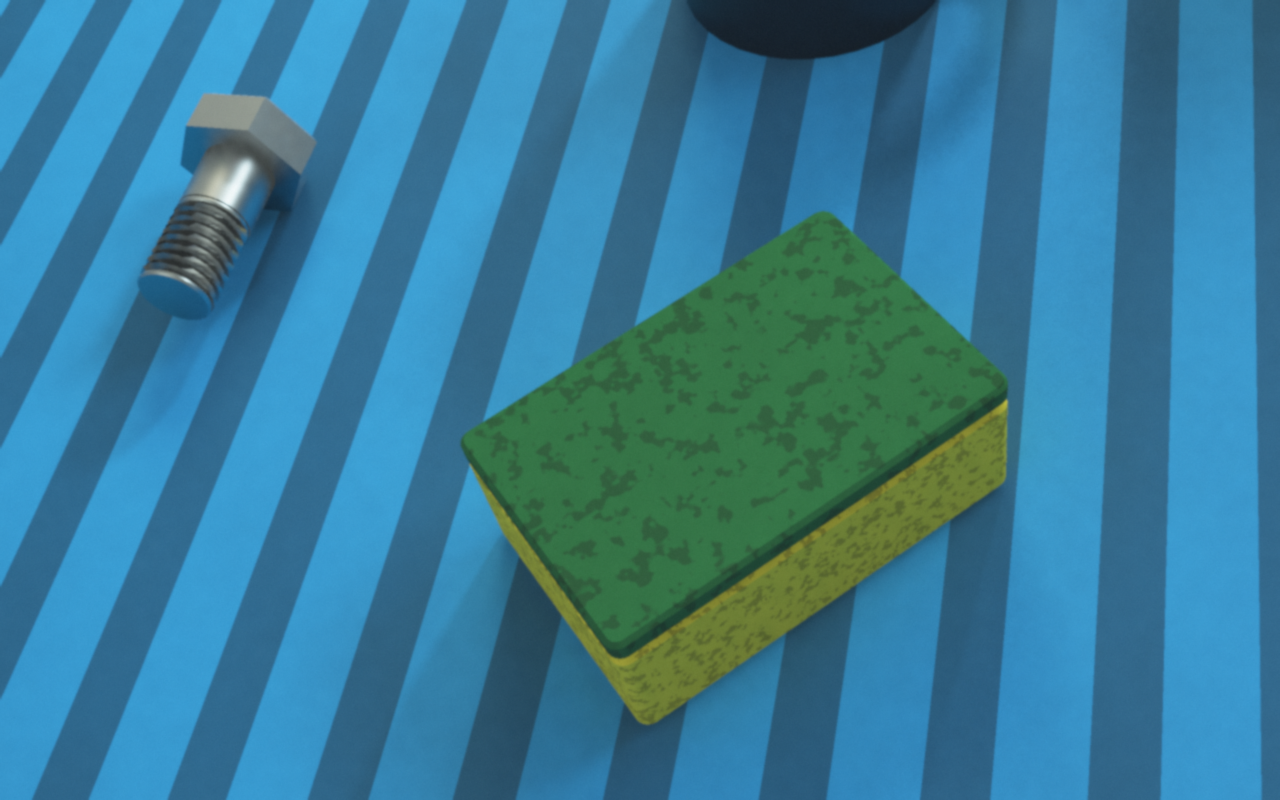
Based on this photo, what's the distance between the sponge seen at (741, 460) and the spot at pixel (857, 318)? -> 4.1cm
In this picture, how far from the camera is the bolt seen at (224, 197)? -> 40.0cm
depth of the spot at pixel (737, 614) -> 31.0cm
Estimate the camera's range to the sponge seen at (741, 460). -> 31.1cm
